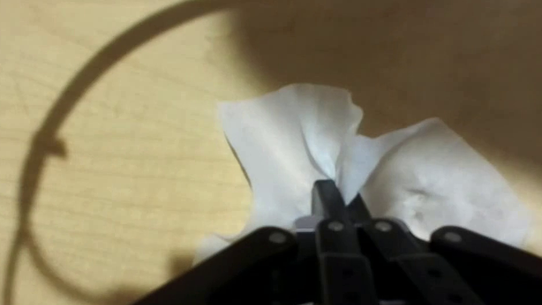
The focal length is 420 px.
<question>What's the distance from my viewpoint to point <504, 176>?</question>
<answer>171 millimetres</answer>
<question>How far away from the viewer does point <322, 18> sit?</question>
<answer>191 millimetres</answer>
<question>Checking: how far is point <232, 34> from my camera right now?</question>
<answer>196 millimetres</answer>
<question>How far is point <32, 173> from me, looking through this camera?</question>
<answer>201 millimetres</answer>
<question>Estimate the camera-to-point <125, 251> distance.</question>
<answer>189 millimetres</answer>
